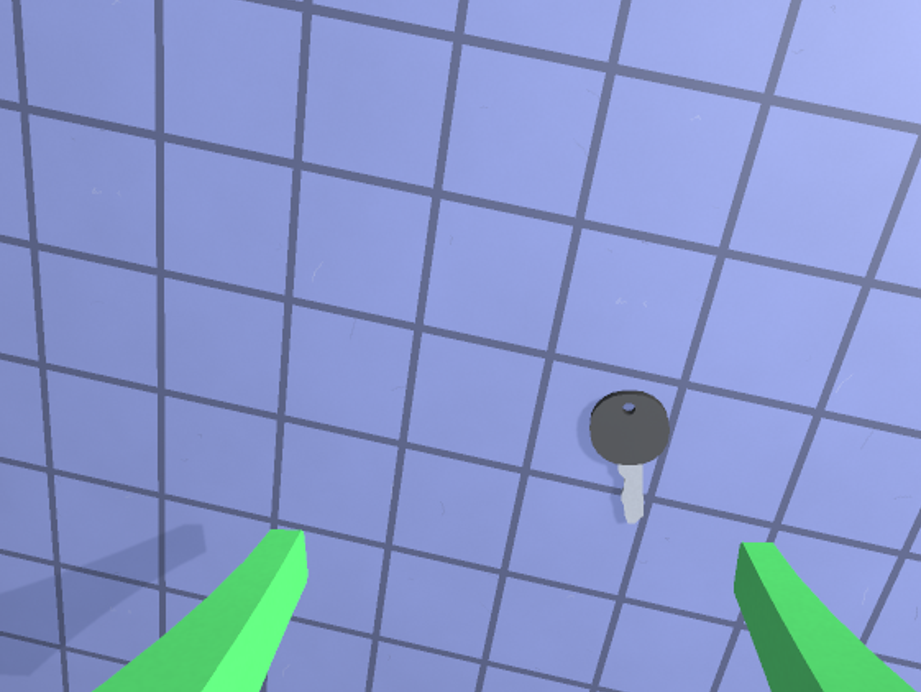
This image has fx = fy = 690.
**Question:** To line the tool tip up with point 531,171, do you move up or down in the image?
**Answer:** Up.

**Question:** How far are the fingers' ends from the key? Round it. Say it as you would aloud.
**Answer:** Twelve centimetres.

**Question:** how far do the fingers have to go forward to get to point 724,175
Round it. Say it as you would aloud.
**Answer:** Eleven centimetres.

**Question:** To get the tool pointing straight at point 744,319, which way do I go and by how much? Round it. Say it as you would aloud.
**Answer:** Six centimetres to the right, then one centimetre up.

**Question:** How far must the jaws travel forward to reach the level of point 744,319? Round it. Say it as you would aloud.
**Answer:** Eleven centimetres.

